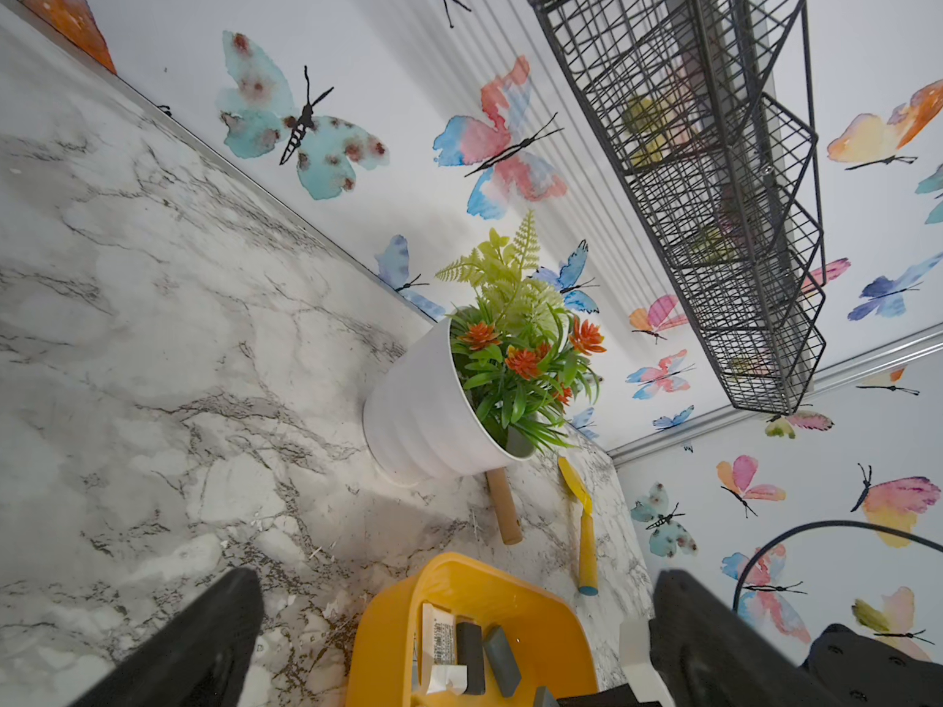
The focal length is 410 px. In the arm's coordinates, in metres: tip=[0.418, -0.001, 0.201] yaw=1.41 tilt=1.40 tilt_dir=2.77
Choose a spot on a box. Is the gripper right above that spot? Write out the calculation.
Box: at (389, 627)
Spot straight below the gripper: (117, 699)
Gap right in the image: about 0.107 m
Gap up in the image: about 0.040 m
Image right, in the arm's axes = (cos(yaw), sin(yaw)) = (cos(1.41), sin(1.41)) = (0.160, 0.987)
Image up, in the arm's axes = (-sin(yaw), cos(yaw)) = (-0.987, 0.160)
Move = gap right * image right + gap up * image up = 0.107 * (0.160, 0.987) + 0.040 * (-0.987, 0.160) = (-0.022, 0.112) m
Target = tip + move = (0.418, -0.001) + (-0.022, 0.112) = (0.396, 0.111) m
Distance to move = sqrt((-0.022)^2 + 0.112^2) = 0.114 m
Lined up (within 0.02 m)? 0.114 >= 0.02, so no
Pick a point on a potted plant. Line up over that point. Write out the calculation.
Potted plant: at (419, 416)
Spot straight below the gripper: (117, 699)
Gap right in the image: about 0.091 m
Gap up in the image: about 0.163 m
Image right, in the arm's axes = (cos(yaw), sin(yaw)) = (cos(1.41), sin(1.41)) = (0.160, 0.987)
Image up, in the arm's axes = (-sin(yaw), cos(yaw)) = (-0.987, 0.160)
Move = gap right * image right + gap up * image up = 0.091 * (0.160, 0.987) + 0.163 * (-0.987, 0.160) = (-0.146, 0.116) m
Target = tip + move = (0.418, -0.001) + (-0.146, 0.116) = (0.272, 0.115) m
Distance to move = sqrt((-0.146)^2 + 0.116^2) = 0.186 m
Already lined up (within 0.02 m)? 0.186 >= 0.02, so no
